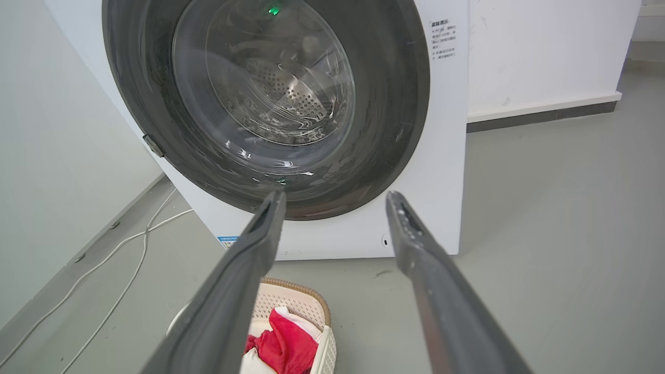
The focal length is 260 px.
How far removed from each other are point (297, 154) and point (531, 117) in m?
0.950

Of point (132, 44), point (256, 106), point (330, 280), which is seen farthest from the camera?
point (330, 280)

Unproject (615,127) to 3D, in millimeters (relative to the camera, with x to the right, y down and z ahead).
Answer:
(959, -188, 806)

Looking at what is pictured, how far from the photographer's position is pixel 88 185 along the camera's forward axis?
3.354 feet

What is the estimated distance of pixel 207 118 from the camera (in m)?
0.467

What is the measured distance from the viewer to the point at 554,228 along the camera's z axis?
605 mm

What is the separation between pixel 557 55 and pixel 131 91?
1147mm

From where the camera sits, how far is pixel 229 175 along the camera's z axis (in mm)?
504

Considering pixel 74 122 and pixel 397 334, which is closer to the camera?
pixel 397 334

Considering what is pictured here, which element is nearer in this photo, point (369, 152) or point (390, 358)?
point (369, 152)

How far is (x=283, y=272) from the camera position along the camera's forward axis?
72.7 centimetres

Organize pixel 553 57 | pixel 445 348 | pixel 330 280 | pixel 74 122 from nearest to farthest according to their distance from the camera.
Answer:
pixel 445 348, pixel 330 280, pixel 553 57, pixel 74 122

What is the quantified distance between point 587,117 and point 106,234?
2.069 m

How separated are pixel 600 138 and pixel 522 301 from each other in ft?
2.250

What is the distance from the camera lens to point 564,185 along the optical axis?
0.693 metres

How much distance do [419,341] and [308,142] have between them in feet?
1.479

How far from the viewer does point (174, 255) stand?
918 mm

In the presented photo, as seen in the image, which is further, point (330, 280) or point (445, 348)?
point (330, 280)

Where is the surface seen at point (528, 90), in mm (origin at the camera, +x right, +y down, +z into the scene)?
(691, -324, 868)

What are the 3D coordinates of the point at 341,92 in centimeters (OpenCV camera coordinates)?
(1.7, -14.4, 40.3)

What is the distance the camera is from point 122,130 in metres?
1.156

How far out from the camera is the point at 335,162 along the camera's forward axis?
0.443 m

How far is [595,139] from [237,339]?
1.164m
